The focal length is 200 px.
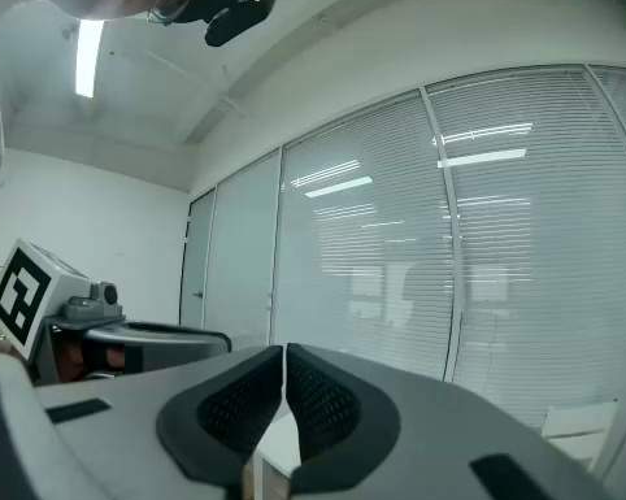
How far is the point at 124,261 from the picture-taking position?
1957 millimetres

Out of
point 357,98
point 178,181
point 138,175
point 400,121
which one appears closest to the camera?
point 400,121

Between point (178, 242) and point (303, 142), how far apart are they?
2426mm

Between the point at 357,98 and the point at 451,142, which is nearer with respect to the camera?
the point at 451,142

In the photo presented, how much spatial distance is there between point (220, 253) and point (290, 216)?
3.278ft

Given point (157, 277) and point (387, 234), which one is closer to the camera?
point (387, 234)

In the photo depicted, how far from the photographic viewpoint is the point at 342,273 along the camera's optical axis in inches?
43.01

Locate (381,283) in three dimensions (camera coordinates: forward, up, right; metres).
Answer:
(0.959, -0.167, 0.342)

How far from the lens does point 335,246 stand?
1142 mm

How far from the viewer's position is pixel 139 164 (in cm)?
214.6

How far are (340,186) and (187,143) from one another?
317.1cm

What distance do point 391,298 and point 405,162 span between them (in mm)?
701

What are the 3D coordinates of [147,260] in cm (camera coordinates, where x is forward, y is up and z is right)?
(222.3, -14.1, -233.7)

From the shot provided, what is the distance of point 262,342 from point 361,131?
1.609 m

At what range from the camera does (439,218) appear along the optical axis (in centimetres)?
84.0

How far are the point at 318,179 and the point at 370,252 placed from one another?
24.16 inches

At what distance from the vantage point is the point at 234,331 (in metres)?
1.571

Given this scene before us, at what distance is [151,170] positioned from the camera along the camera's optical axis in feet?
7.532

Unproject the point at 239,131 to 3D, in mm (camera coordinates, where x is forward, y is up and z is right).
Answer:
(2100, 1465, -873)

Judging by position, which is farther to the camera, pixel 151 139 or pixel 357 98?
pixel 151 139

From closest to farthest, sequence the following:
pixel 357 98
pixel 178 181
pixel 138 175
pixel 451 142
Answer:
pixel 451 142, pixel 357 98, pixel 138 175, pixel 178 181

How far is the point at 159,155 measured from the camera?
237.9 centimetres

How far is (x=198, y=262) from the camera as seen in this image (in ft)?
7.496
